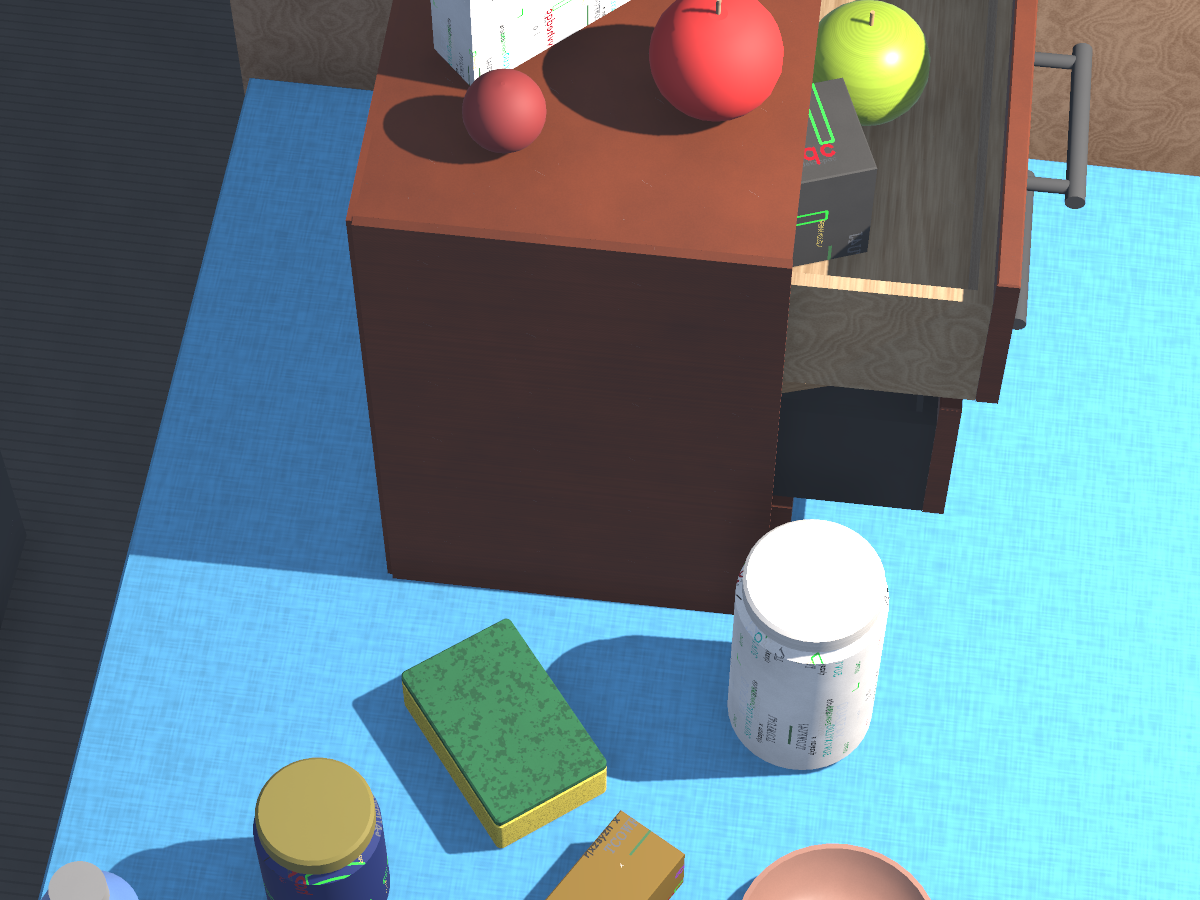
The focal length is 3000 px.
### Check whether the distance from the camera to the ball at x=504, y=110 exceeds 9ft.
nope

### Camera-to-sponge at x=504, y=732 range? In feet, please. Roughly is fine. Answer in a sentence.
The camera is 6ft from the sponge at x=504, y=732.

### Depth to the jar at x=320, y=834, please. In feet, please. Roughly is fine. Answer in a sentence.
The jar at x=320, y=834 sits about 5ft away.

### From where the camera sits, does the spot at pixel x=686, y=438 lie nearer than the spot at pixel x=196, y=91?
yep

### Nearer to camera: the spot at pixel x=836, y=98, or the spot at pixel x=1041, y=330? Tell me briefly.
Closer: the spot at pixel x=836, y=98

### Give me the range from the camera to the spot at pixel x=864, y=621. In feet, please. Roughly is fine. Answer in a sentence.
The spot at pixel x=864, y=621 sits about 5ft away.

### Range to the spot at pixel x=966, y=423? In feet, please. Roughly is fine. Tell me briefly.
Around 6ft.

